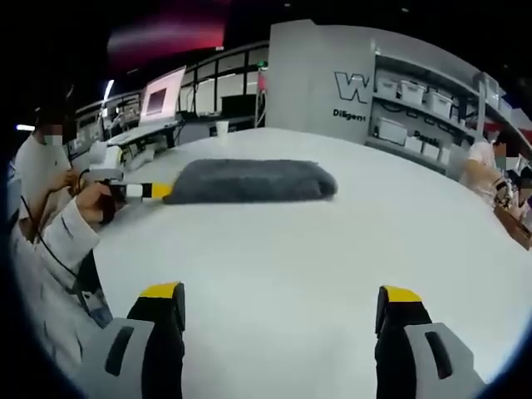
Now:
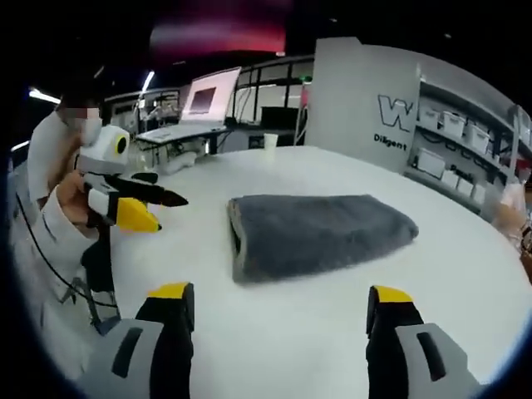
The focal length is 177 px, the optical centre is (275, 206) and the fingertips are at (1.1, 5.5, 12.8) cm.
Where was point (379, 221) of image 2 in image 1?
[289, 174]
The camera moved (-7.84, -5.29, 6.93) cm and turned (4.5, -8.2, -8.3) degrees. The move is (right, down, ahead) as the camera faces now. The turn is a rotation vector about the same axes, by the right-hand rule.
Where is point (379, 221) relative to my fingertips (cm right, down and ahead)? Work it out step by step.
Match in image 1: (289, 174)
Lens distortion: too large to triangulate
Depth ≈ 29.7 cm
Right of the camera ≈ 20.0 cm
Down from the camera ≈ 2.8 cm
Offset = (right, down, depth) - fingertips = (20.0, 2.8, 29.7) - (1.1, 5.5, 12.8) = (18.9, -2.7, 16.9) cm
Between the fingers? no
